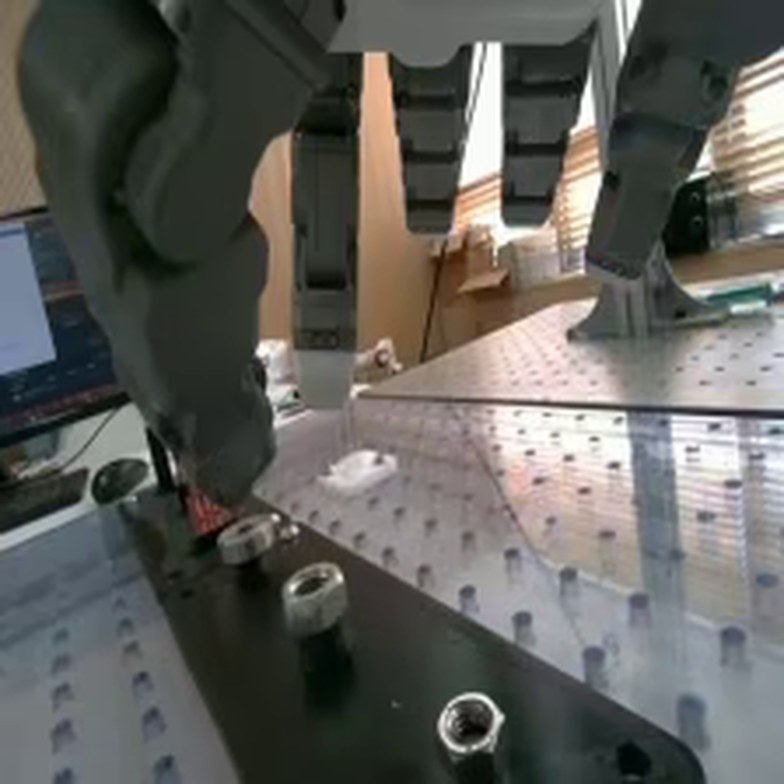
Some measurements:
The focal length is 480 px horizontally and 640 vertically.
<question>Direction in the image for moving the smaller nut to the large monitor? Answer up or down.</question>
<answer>up</answer>
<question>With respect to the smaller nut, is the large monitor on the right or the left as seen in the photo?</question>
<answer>left</answer>
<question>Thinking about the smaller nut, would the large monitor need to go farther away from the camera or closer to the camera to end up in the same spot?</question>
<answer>closer</answer>
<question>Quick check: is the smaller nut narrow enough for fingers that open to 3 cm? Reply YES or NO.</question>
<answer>YES</answer>
